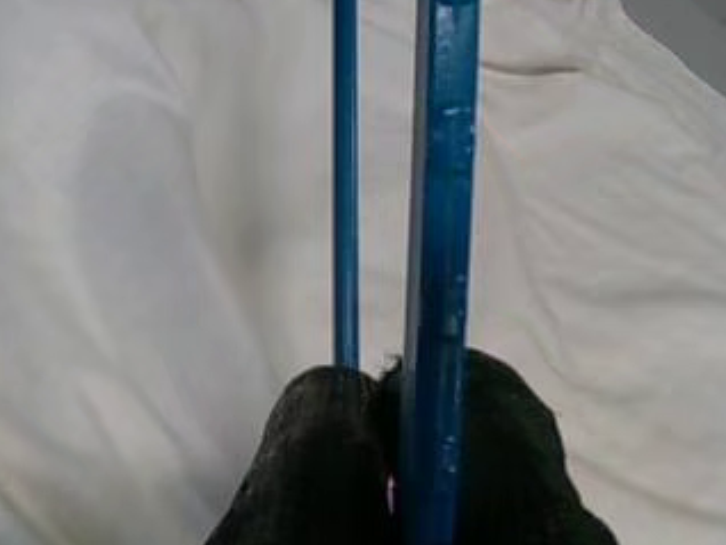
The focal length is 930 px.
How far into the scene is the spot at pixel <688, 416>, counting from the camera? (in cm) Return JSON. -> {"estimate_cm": 30.7}
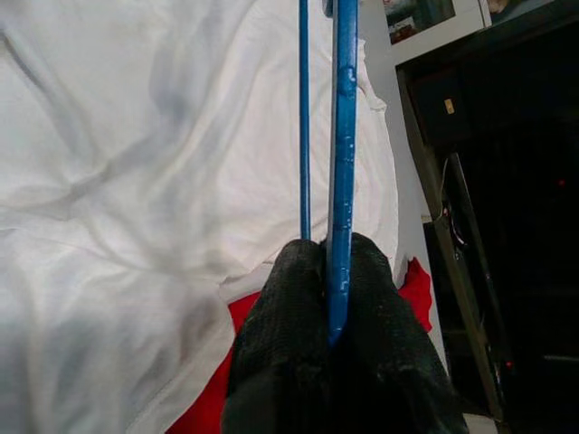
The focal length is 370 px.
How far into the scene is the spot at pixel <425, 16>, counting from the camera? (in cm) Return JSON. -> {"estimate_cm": 119.1}
